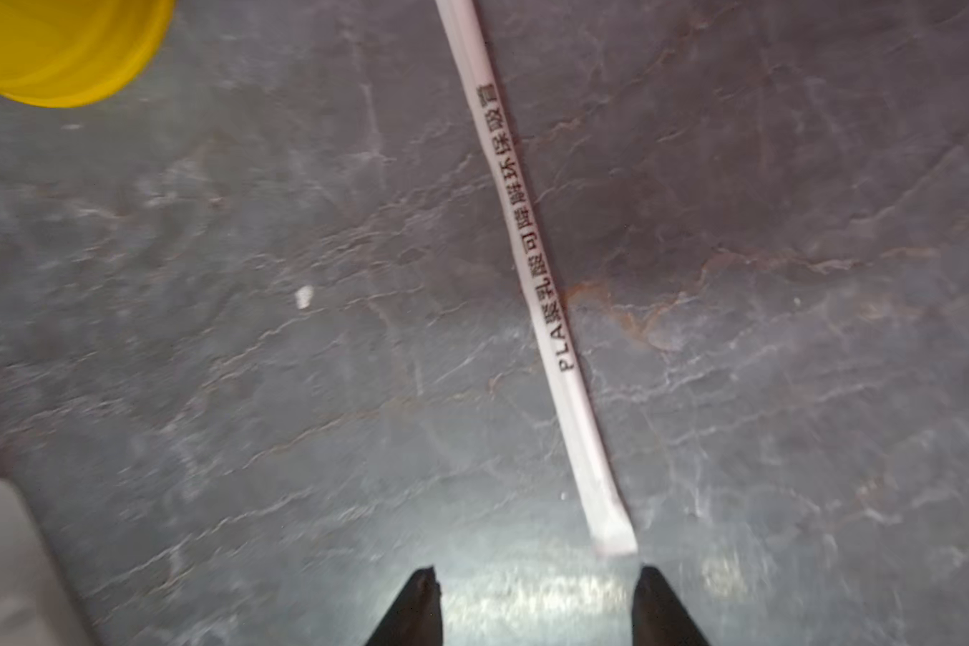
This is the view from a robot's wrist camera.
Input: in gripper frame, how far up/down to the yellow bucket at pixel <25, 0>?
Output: up 10.4 cm
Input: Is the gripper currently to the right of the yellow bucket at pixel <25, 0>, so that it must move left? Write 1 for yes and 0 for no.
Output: 1
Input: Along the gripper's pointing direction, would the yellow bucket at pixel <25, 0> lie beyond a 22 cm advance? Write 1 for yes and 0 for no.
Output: 0
